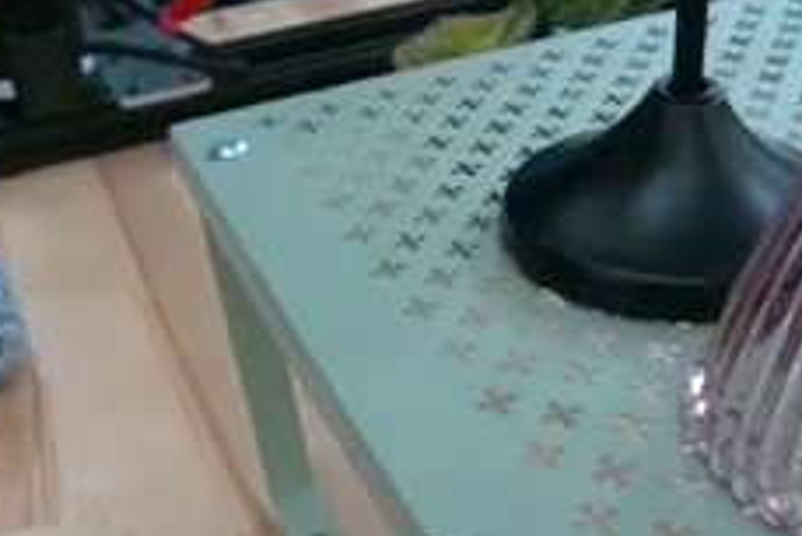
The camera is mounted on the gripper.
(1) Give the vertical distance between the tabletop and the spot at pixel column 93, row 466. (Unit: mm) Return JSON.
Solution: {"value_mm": 0}
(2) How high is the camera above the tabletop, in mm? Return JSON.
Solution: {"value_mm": 252}
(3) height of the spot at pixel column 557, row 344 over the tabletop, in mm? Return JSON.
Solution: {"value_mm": 135}
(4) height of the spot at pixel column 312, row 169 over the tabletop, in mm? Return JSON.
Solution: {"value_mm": 136}
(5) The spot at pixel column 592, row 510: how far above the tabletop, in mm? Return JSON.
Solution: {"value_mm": 135}
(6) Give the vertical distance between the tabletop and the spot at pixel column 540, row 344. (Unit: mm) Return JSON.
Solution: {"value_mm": 135}
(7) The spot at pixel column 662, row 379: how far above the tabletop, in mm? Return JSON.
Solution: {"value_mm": 135}
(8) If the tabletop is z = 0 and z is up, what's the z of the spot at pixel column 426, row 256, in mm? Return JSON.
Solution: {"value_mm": 135}
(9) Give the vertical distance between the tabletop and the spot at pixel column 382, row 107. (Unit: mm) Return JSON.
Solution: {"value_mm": 136}
